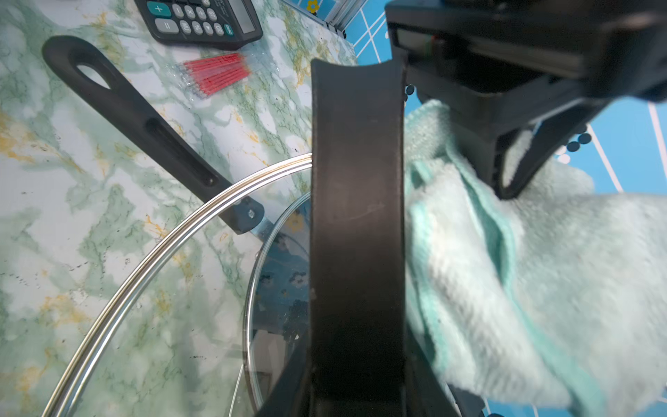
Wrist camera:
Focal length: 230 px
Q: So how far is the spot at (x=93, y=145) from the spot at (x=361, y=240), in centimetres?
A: Around 30 centimetres
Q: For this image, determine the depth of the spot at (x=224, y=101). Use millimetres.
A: Around 336 millimetres
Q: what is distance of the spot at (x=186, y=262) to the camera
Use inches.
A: Around 10 inches
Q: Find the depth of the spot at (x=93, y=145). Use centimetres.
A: Around 23 centimetres
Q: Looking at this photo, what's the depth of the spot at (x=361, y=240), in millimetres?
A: Around 76 millimetres
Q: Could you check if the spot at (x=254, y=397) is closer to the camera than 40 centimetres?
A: Yes
